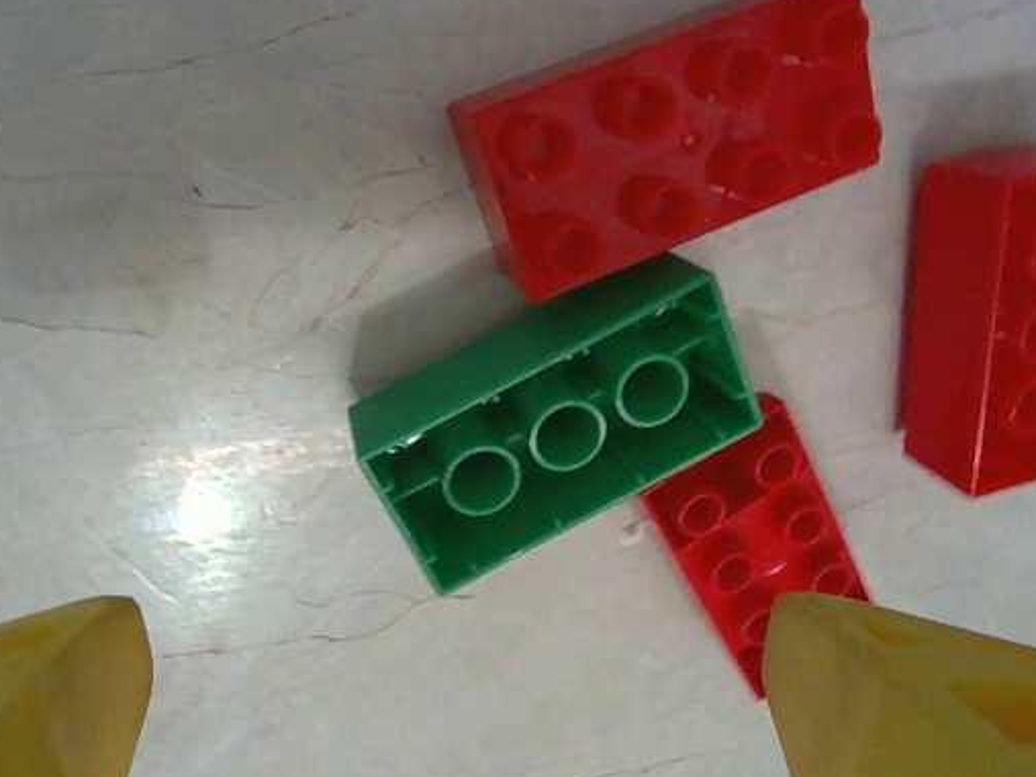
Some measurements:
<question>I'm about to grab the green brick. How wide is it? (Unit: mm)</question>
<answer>approx. 35 mm</answer>
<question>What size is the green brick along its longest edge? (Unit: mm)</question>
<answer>approx. 63 mm</answer>
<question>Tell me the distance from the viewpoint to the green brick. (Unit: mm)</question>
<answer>approx. 133 mm</answer>
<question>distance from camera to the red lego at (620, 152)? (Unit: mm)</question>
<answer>approx. 122 mm</answer>
